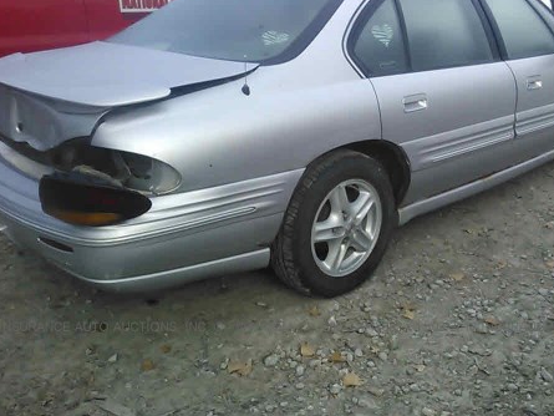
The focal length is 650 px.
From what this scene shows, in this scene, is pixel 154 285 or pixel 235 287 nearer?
pixel 154 285

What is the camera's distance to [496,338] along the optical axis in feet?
9.28

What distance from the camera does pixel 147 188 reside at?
2.40m

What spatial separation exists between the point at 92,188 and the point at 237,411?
965 millimetres

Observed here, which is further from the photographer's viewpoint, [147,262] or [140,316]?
[140,316]

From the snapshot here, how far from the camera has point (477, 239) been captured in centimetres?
377

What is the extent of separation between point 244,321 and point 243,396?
1.61 ft

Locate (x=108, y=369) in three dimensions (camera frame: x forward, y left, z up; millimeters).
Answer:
(2671, 669, -642)

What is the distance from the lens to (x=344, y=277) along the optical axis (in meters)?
3.10

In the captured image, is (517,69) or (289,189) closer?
(289,189)

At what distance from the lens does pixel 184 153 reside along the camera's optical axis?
7.83 ft

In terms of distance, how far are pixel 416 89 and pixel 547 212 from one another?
1.57 metres

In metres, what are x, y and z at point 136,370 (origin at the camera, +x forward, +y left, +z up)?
(2.67, 0.56, -0.65)

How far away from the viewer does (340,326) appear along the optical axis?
9.56 feet

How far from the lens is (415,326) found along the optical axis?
9.57ft

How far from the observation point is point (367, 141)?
9.99 ft

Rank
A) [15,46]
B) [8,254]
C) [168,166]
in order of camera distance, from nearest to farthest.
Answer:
1. [168,166]
2. [8,254]
3. [15,46]

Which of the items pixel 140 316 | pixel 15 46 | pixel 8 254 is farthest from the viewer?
pixel 15 46

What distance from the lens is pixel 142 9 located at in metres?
6.54

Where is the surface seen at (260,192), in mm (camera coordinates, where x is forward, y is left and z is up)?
(2639, 65, 64)

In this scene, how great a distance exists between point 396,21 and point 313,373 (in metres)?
1.79

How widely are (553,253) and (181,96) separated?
7.60 ft

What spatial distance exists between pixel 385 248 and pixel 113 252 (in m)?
1.45
